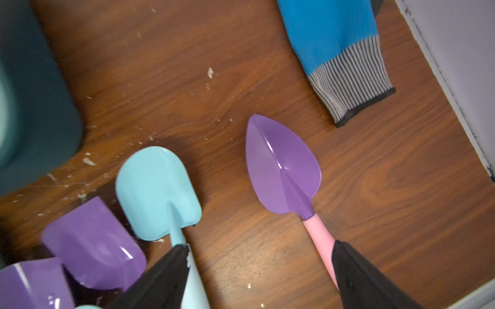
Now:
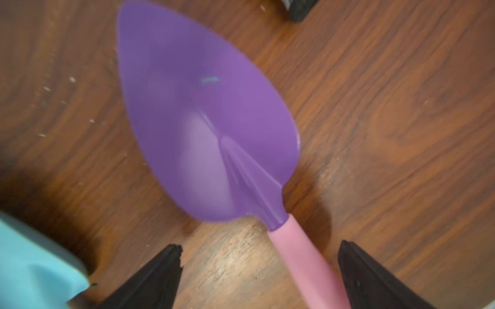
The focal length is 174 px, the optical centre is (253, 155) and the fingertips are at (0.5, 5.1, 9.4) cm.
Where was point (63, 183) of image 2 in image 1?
[204, 164]
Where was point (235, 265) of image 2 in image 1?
[275, 238]
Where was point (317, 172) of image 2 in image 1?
[332, 198]
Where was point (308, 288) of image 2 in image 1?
[327, 255]
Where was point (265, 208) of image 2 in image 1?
[302, 207]
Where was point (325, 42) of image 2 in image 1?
[348, 138]
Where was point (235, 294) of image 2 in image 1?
[269, 258]
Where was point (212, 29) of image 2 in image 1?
[288, 125]
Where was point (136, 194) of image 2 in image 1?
[237, 180]
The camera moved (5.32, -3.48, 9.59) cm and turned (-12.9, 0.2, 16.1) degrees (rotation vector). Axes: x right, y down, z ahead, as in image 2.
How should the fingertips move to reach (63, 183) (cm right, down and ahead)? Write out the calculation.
Same point in image 1: (204, 164)
Lens distortion: small
Without the rotation = (204, 164) rotated by (12.9, -0.2, -16.1) degrees = (202, 139)
Parallax in x = 202 - 63 = 139 px
Pixels from centre = 202 - 253 = -51 px
Depth = (focal length × move right - pixels from centre × move ahead) / parallax = (174 × 5.32 - (-51) × 9.59) / 139 = (925.68 - (-489.09)) / 139 = 1414.77 / 139 = 10.2 cm
Right of the camera = (x - centre x) × depth / focal length = (63 - 253) × 10.2 / 174 = -11.1 cm
Down from the camera = (y - centre y) × depth / focal length = (183 - 155) × 10.2 / 174 = 1.6 cm
Offset = (right, down, depth) - fingertips = (-11.1, 1.6, 10.2) - (0.5, 5.1, 9.4) = (-11.6, -3.5, 0.8) cm
Between the fingers? no
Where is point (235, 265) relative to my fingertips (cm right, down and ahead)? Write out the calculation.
Same point in image 1: (275, 238)
Lens distortion: small
Without the rotation = (275, 238) rotated by (12.9, -0.2, -16.1) degrees = (288, 186)
Parallax in y = 186 - 265 = -79 px
Pixels from centre = 186 - 155 = 31 px
Depth = (focal length × move down - pixels from centre × move ahead) / parallax = (174 × (-3.48) - 31 × 9.59) / (-79) = (-605.52 - 297.29) / (-79) = -902.81 / (-79) = 11.4 cm
Right of the camera ≈ -1.2 cm
Down from the camera ≈ 6.7 cm
Offset = (right, down, depth) - fingertips = (-1.2, 6.7, 11.4) - (0.5, 5.1, 9.4) = (-1.7, 1.6, 2.0) cm
Between the fingers? no
